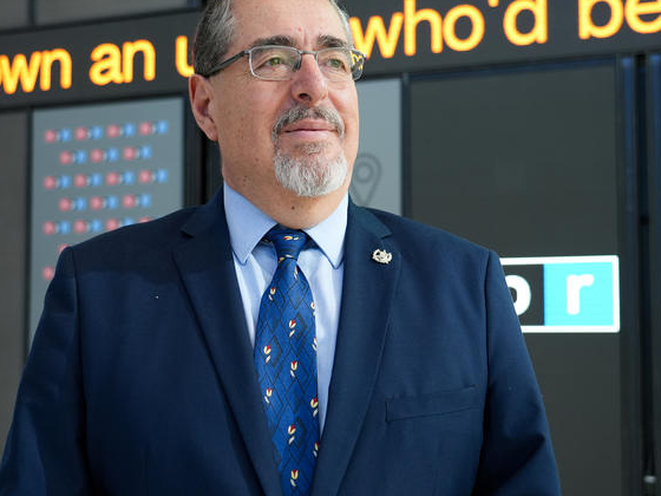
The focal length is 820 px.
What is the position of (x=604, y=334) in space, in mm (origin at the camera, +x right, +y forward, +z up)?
(1409, 4258, -446)

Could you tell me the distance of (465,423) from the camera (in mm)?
1248

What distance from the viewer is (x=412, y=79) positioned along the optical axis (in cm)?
467

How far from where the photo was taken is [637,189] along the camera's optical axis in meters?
4.31

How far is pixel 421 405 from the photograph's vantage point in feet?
4.02

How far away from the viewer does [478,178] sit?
14.8 ft

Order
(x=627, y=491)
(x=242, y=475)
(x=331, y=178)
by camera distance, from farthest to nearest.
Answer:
(x=627, y=491) > (x=331, y=178) > (x=242, y=475)

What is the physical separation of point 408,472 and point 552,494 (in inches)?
8.8

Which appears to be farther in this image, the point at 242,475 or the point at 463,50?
the point at 463,50

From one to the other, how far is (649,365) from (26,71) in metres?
4.20

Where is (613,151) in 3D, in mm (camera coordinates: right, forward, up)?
(1470, 4322, 500)

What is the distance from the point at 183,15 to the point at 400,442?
4.36 m

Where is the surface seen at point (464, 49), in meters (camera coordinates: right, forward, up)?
(0.74, 4.55, 1.10)

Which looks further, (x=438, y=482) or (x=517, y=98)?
(x=517, y=98)

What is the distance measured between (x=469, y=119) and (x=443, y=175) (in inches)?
13.1

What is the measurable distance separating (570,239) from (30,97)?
11.6 feet

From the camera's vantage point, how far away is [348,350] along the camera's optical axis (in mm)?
1243

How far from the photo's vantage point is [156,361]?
123cm

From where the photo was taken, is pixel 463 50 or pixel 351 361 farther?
pixel 463 50

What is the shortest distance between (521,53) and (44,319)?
145 inches

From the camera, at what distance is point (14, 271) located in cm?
531

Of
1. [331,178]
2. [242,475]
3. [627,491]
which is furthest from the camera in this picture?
[627,491]

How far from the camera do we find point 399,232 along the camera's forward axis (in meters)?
1.45
